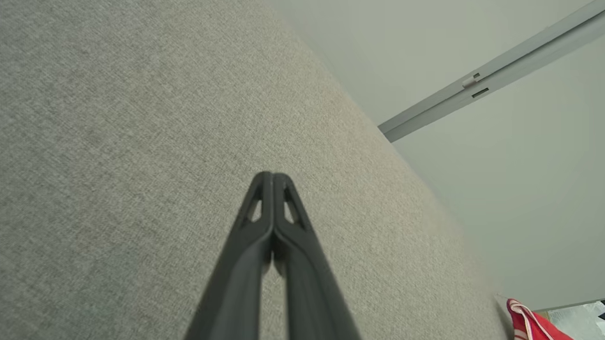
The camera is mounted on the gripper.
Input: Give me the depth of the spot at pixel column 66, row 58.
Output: ~5.5 in
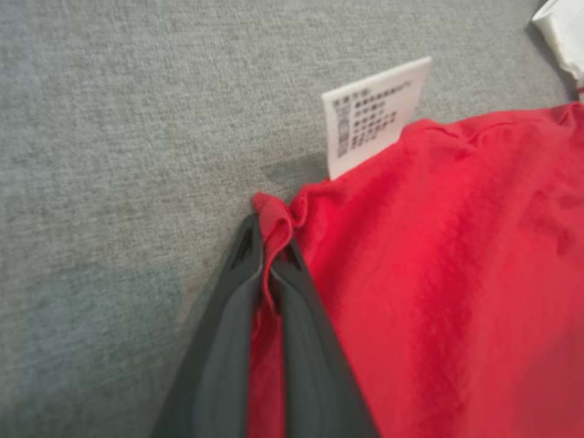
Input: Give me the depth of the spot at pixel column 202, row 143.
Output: ~3.5 in
